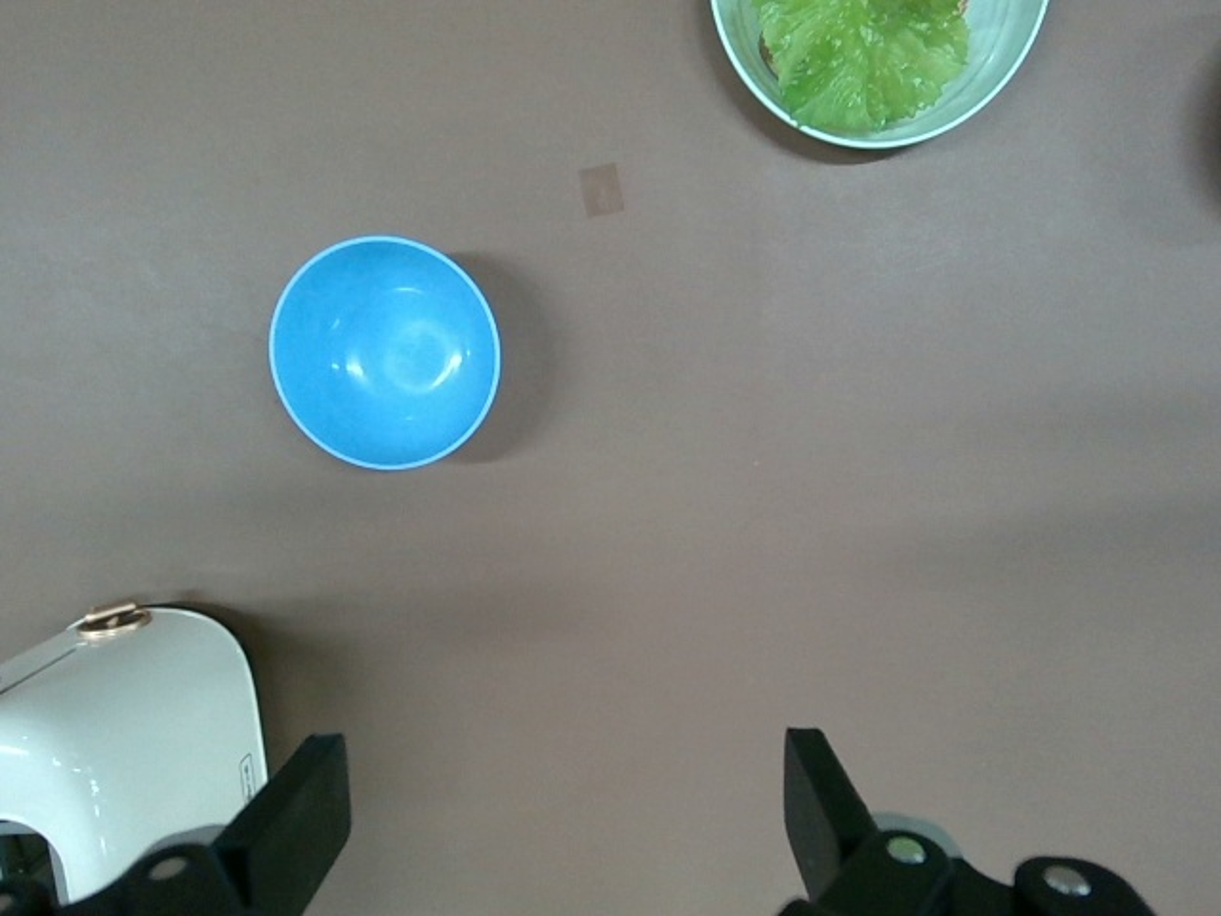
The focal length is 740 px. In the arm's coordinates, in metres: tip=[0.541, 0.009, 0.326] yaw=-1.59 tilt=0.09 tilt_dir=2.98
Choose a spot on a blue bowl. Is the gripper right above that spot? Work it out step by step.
Blue bowl: pixel (384, 348)
Where the gripper would land: (607, 470)
Offset right in the picture ≈ -0.142 m
Offset up in the picture ≈ 0.082 m
Picture right, in the arm's axes = (cos(yaw), sin(yaw)) = (cos(-1.59), sin(-1.59)) = (-0.019, -1.000)
Picture up, in the arm's axes = (-sin(yaw), cos(yaw)) = (1.000, -0.019)
Move = offset right × picture right + offset up × picture up = -0.142 × (-0.019, -1.000) + 0.082 × (1.000, -0.019) = (0.085, 0.140) m
Target = tip + move = (0.541, 0.009) + (0.085, 0.140) = (0.626, 0.149) m
Length of the move = √(0.085² + 0.140²) = 0.164 m
Lined up (within 0.02 m)? 0.164 ≥ 0.02, so no
